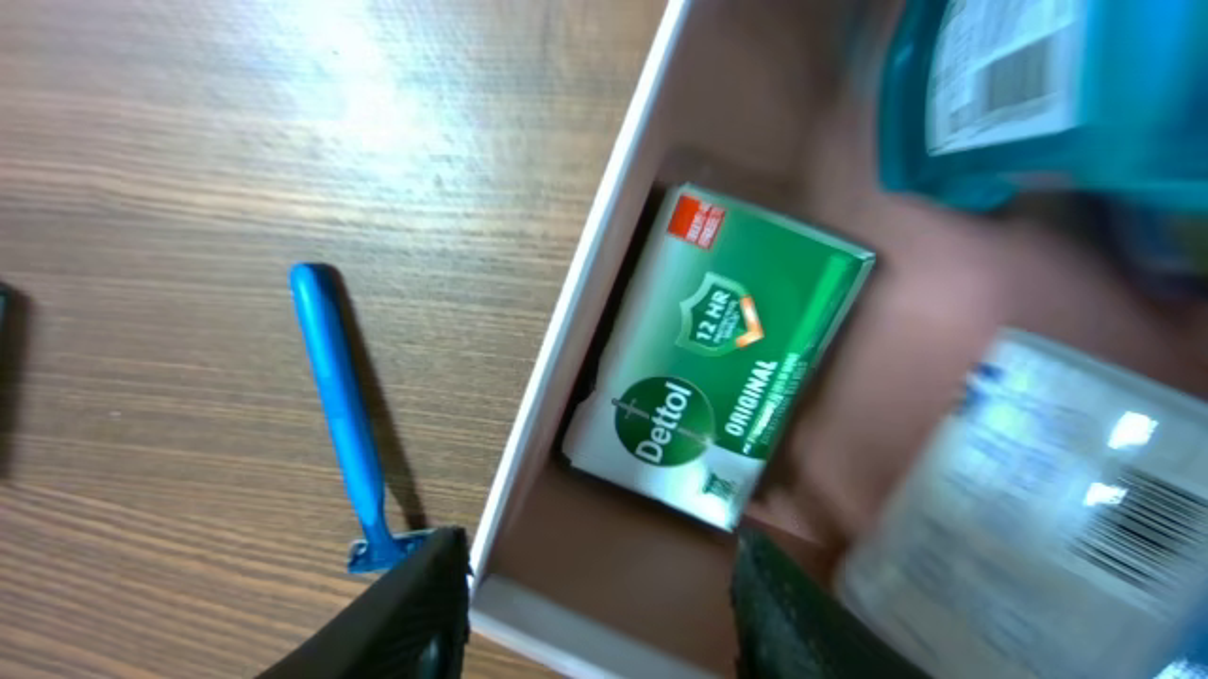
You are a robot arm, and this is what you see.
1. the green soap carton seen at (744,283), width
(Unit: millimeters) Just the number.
52
